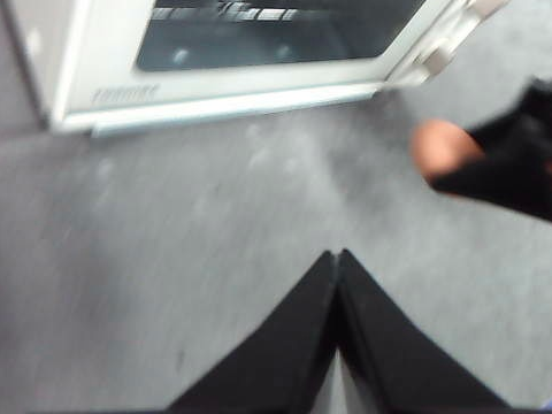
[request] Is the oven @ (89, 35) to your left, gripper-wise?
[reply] yes
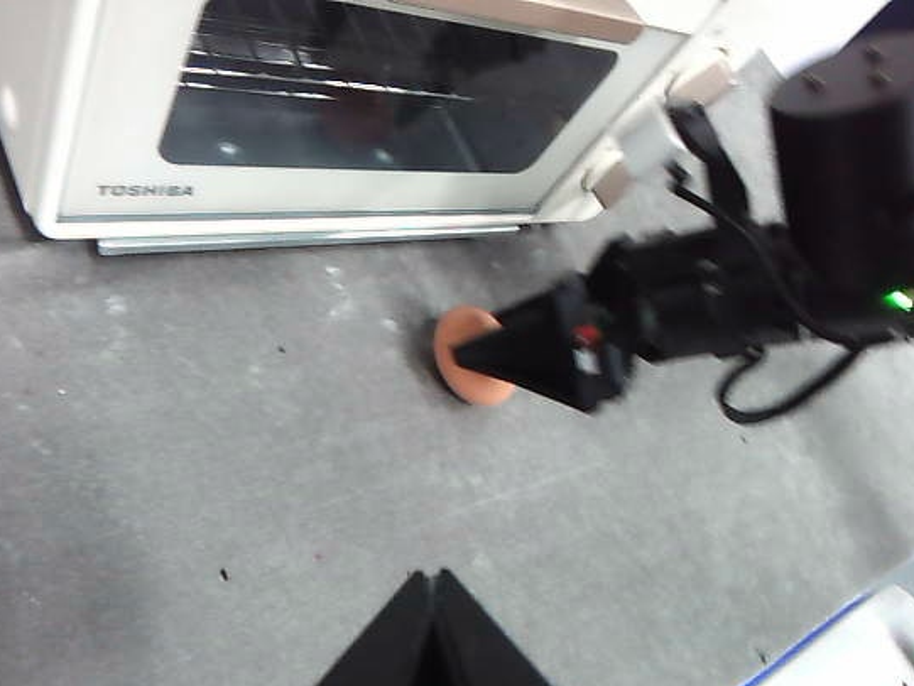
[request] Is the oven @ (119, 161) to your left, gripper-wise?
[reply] yes
